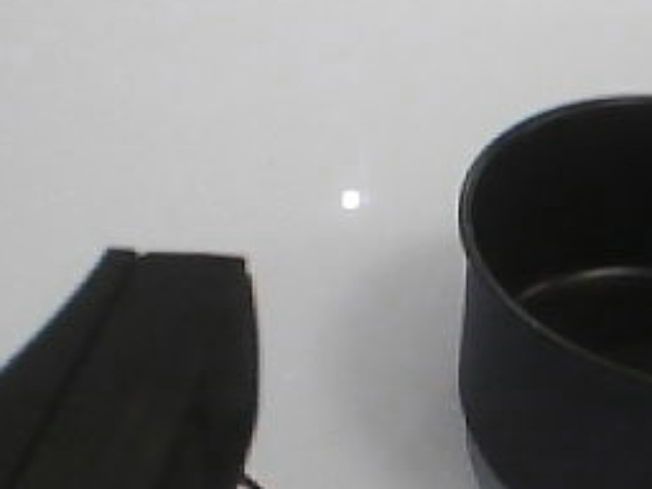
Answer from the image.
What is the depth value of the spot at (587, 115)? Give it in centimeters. 48.2 cm
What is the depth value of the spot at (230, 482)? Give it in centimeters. 10.9 cm
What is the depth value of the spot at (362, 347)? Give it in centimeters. 50.4 cm
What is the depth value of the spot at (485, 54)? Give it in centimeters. 68.9 cm
